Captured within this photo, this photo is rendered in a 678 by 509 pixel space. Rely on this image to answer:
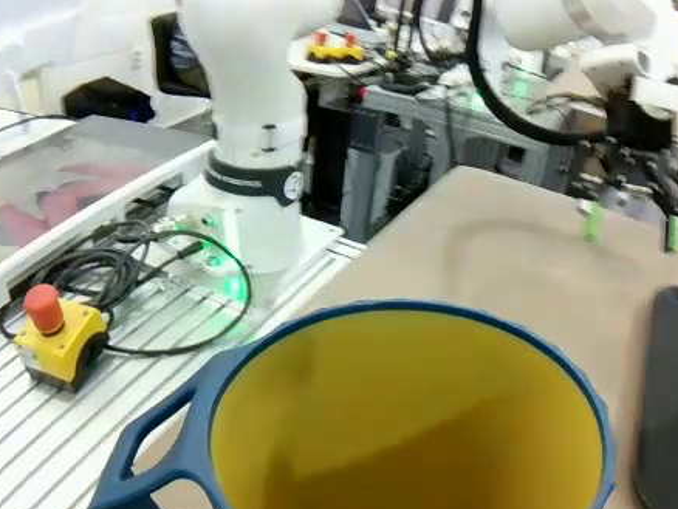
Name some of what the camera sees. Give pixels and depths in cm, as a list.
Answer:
- mug (401, 469): 14.3 cm

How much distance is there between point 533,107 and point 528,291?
4.197ft

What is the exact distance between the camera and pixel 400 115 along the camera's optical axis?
5.966ft

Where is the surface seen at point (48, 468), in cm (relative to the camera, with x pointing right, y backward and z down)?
(-27.8, -45.2, 19.1)

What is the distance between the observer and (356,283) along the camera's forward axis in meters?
0.501

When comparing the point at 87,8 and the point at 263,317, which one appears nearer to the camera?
the point at 263,317

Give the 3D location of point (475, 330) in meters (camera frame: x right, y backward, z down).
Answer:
(0.031, -0.124, 0.017)

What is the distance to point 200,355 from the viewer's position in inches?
23.65

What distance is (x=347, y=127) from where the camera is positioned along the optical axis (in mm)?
2194

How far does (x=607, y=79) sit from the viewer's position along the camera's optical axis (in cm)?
51.0

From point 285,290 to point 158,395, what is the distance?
0.225 m

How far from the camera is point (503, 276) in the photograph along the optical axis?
0.532 meters

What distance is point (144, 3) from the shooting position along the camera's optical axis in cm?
274.2

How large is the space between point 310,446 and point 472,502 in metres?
0.046

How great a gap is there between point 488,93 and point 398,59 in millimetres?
1306

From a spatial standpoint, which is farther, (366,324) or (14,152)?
(14,152)

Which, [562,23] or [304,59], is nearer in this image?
[562,23]

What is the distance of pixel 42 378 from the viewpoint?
532mm
